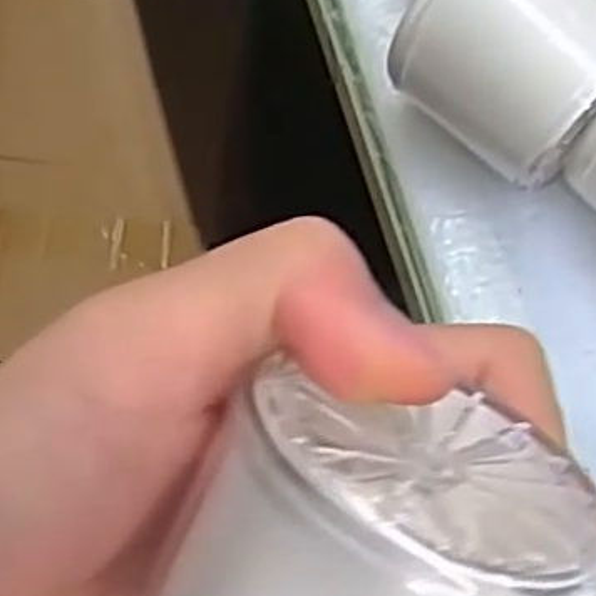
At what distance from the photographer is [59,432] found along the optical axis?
0.13 meters

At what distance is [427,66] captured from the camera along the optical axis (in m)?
0.29

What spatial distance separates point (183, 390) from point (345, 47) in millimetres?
234

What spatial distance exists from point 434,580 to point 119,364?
0.05 metres

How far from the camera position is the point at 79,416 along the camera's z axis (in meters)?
0.13

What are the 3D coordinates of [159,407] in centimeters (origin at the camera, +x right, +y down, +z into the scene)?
(-1.8, 1.5, 13.2)

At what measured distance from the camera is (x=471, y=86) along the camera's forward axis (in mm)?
287

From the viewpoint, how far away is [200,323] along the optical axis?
133 mm

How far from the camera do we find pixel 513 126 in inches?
11.17

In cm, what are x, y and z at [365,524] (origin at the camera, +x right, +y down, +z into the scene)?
(0.8, 2.6, 11.2)

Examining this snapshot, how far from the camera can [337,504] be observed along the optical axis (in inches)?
4.48

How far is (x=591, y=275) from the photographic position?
30.9cm

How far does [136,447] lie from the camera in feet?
0.44

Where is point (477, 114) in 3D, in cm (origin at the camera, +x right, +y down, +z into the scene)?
(5.1, -5.1, 29.0)

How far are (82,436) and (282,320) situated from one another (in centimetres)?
3.0

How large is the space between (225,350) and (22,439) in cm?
2.9

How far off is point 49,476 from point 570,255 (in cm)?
21.6
